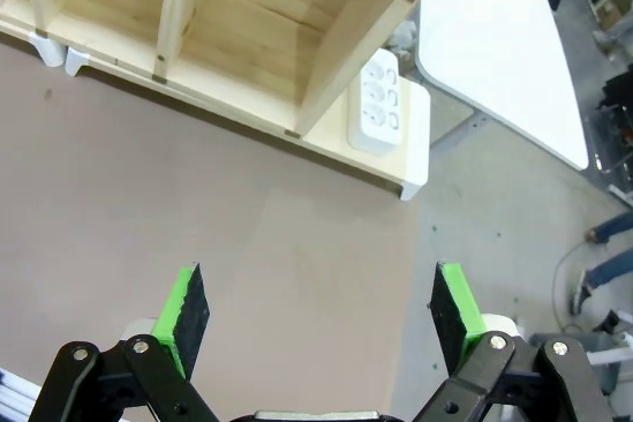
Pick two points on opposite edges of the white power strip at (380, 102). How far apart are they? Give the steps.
Physical size: about 7.9 cm
Edges: (349, 102), (400, 102)
Apparent size = 400 - 349 = 51 px
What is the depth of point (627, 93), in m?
2.62
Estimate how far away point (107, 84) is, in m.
0.54
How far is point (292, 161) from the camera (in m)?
0.61
